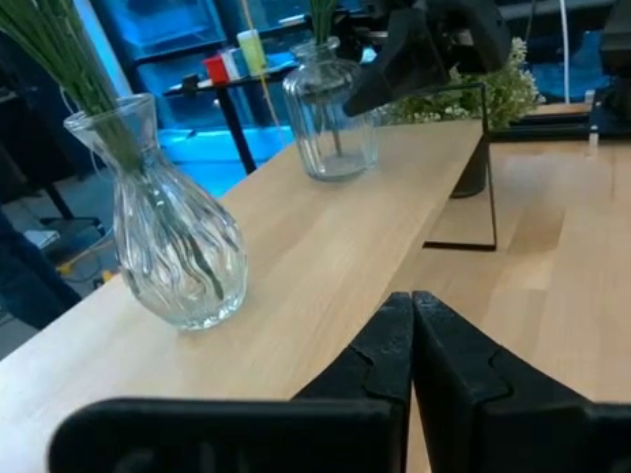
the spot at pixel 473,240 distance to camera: 0.500m
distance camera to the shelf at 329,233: 0.295m
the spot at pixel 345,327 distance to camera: 0.213m
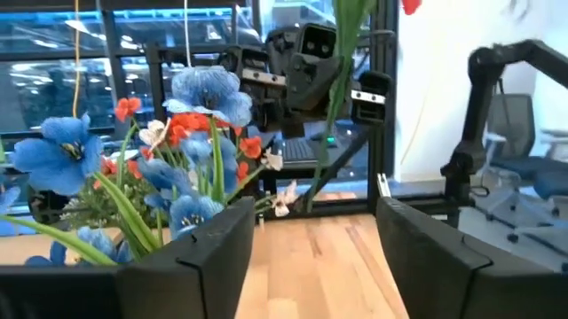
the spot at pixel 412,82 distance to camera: 3.145m
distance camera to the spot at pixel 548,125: 2.853m
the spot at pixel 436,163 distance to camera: 3.352m
